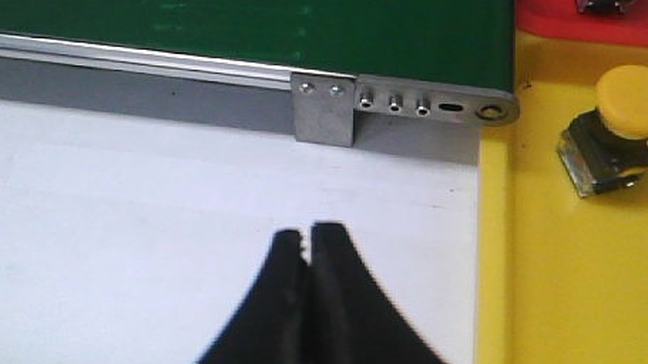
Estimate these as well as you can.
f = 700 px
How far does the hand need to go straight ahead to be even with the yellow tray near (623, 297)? 19.4 centimetres
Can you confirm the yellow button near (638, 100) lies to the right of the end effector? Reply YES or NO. YES
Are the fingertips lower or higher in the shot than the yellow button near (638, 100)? lower
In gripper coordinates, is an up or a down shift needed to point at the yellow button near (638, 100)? down
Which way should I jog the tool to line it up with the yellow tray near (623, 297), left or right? right
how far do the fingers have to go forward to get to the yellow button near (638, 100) 20.3 centimetres
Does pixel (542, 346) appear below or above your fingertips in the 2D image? below
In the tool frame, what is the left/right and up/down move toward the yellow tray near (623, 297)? 15.3 centimetres to the right, 14.8 centimetres down
